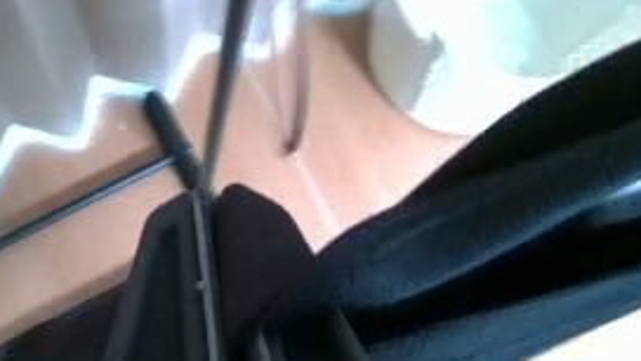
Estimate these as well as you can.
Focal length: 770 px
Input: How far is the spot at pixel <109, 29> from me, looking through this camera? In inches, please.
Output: Roughly 44.7 in
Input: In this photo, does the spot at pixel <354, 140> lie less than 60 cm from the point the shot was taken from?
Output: No
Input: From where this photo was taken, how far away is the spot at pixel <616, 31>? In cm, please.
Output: Roughly 132.8 cm
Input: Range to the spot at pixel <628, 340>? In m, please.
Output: Roughly 1.394 m
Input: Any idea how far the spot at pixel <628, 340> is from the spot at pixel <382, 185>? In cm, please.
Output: Roughly 47.6 cm
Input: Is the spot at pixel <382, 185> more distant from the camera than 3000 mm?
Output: No
